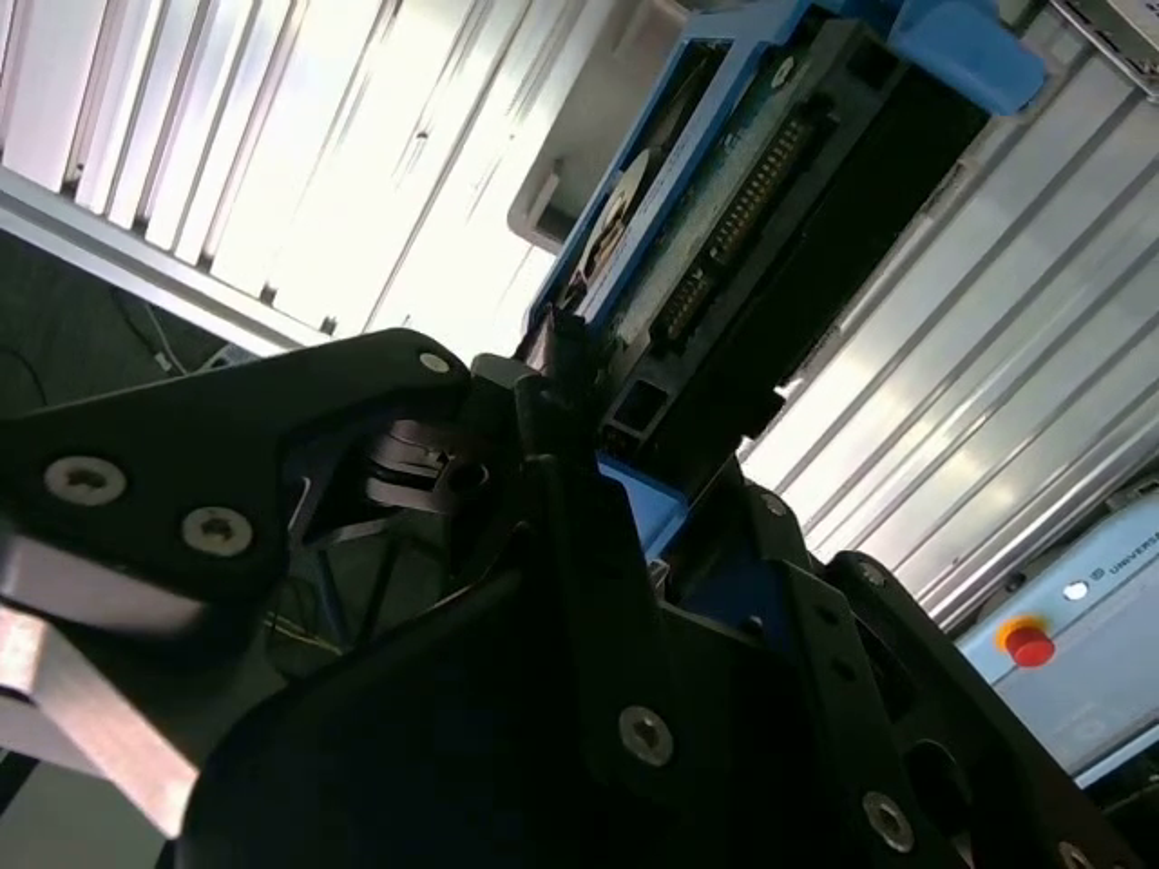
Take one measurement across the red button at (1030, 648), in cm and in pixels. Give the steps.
Physical size ≈ 3.2 cm
Edge pixels: (1013, 630), (1046, 664)
Size in the image = sqrt((1046 - 1013)^2 + (664 - 630)^2) = 47 px
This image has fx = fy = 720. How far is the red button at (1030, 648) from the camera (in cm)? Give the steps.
Depth = focal length * physical size / size in the image = 720 * 3.2 / 47 = 49.0 cm
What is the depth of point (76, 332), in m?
1.319
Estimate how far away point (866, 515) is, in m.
0.520
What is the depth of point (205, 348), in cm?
133.1
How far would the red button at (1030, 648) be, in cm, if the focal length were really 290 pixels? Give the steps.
Depth = focal length * physical size / size in the image = 290 * 3.2 / 47 = 19.7 cm
